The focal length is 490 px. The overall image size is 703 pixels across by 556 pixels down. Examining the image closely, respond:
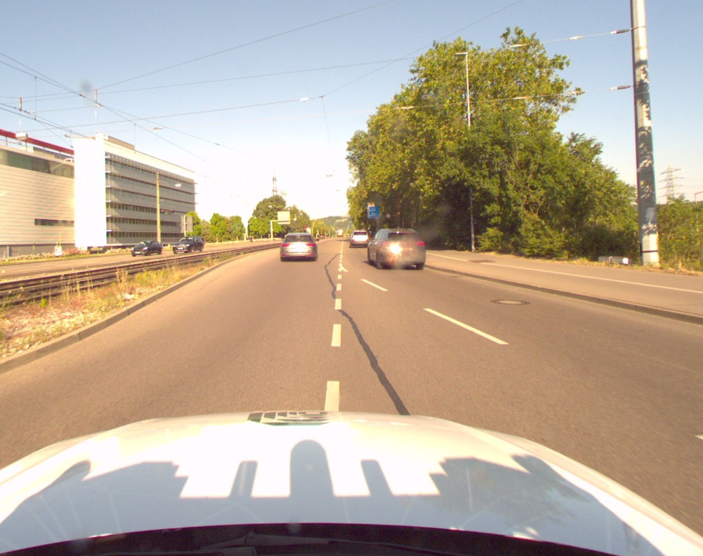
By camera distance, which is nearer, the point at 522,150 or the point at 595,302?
the point at 595,302

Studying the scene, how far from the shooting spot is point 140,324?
7.78 m

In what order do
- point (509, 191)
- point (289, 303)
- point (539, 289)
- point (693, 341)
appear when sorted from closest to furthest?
1. point (693, 341)
2. point (289, 303)
3. point (539, 289)
4. point (509, 191)

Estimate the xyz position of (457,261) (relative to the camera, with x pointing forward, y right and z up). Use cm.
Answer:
(2199, 441, 75)

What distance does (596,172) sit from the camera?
98.8ft

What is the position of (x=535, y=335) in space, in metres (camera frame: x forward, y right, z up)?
(7.53, 2.54, -0.77)

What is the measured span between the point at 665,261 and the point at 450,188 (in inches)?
670

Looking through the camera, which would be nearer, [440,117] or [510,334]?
[510,334]

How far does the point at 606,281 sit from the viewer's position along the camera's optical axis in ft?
44.1

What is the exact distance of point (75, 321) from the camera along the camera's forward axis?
7604 mm

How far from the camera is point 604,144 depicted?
1148 inches

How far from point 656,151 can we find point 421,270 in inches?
327

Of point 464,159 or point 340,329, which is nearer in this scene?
point 340,329

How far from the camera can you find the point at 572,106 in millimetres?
31287

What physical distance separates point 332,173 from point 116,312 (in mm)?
45550

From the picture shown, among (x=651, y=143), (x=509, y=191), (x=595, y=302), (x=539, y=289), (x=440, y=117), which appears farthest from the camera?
(x=440, y=117)

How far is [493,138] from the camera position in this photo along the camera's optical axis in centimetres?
2542

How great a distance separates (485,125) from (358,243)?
21.0 m

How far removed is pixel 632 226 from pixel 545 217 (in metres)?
3.83

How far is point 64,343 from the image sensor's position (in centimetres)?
605

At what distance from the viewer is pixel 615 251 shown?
19504 millimetres

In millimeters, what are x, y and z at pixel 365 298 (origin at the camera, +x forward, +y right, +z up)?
(11229, 251, -422)

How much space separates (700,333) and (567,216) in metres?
15.2
